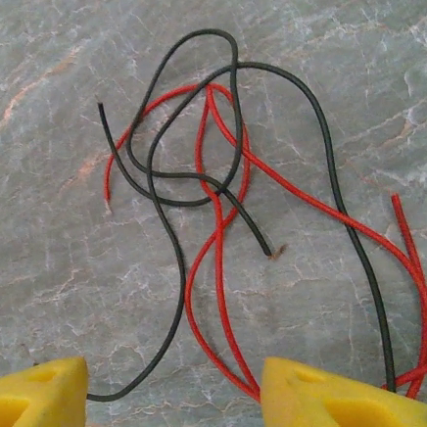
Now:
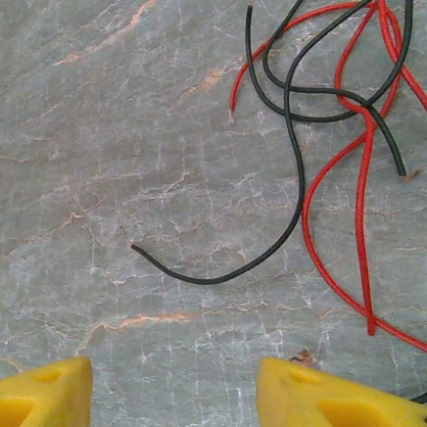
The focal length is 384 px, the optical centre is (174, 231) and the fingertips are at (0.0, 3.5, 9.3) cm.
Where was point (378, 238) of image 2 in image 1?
[260, 320]
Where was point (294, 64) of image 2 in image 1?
[150, 151]
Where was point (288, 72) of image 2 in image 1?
[148, 160]
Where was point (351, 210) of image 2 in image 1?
[231, 293]
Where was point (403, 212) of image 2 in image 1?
[277, 289]
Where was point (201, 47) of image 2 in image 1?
[72, 137]
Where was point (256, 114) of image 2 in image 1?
[130, 201]
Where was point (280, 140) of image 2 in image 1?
[157, 227]
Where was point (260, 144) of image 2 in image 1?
[139, 233]
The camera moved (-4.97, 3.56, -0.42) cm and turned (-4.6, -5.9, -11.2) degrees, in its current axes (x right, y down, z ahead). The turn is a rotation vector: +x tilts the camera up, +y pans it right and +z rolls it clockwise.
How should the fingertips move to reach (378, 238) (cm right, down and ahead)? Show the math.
In image 1: (260, 320)
Lens distortion: small
Corrected for the turn = (260, 320) rotated by (4.6, 5.9, 11.2) degrees = (284, 309)
Shift in x = 284 - 378 = -94 px
Pixels from centre = 284 - 174 = 110 px
Depth = (focal length × move right - pixels from centre × move ahead) / shift = (384 × (-4.97) - 110 × (-0.42)) / (-94) = (-1908.48 - (-46.2)) / (-94) = -1862.28 / (-94) = 19.8 cm
Right of the camera = (x - centre x) × depth / focal length = (378 - 174) × 19.8 / 384 = 10.5 cm
Down from the camera = (y - centre y) × depth / focal length = (238 - 231) × 19.8 / 384 = 0.4 cm
Offset = (right, down, depth) - fingertips = (10.5, 0.4, 19.8) - (0.0, 3.5, 9.3) = (10.5, -3.1, 10.5) cm
If I closed now, would that point be between the fingertips? no
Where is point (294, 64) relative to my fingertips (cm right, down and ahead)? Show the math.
In image 1: (150, 151)
Lens distortion: small
Corrected for the turn = (150, 151) rotated by (4.6, 5.9, 11.2) degrees = (209, 119)
Shift in x = 209 - 294 = -85 px
Pixels from centre = 209 - 174 = 35 px
Depth = (focal length × move right - pixels from centre × move ahead) / shift = (384 × (-4.97) - 35 × (-0.42)) / (-85) = (-1908.48 - (-14.7)) / (-85) = -1893.78 / (-85) = 22.3 cm
Right of the camera ≈ 7.1 cm
Down from the camera ≈ -9.9 cm
Offset = (right, down, depth) - fingertips = (7.1, -9.9, 22.3) - (0.0, 3.5, 9.3) = (7.1, -13.4, 13.0) cm
If I closed now, would that point be between the fingertips? no
